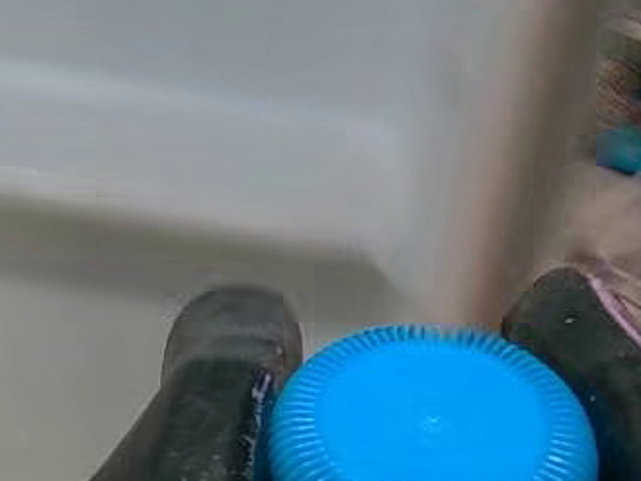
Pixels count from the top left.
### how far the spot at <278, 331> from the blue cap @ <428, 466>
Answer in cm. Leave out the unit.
2.5

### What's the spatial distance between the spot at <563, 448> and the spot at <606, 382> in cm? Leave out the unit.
1.0

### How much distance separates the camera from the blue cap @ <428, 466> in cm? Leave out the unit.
6.5

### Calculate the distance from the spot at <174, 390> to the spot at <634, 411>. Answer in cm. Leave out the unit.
4.1

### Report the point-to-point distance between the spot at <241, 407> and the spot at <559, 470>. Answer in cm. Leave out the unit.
2.8

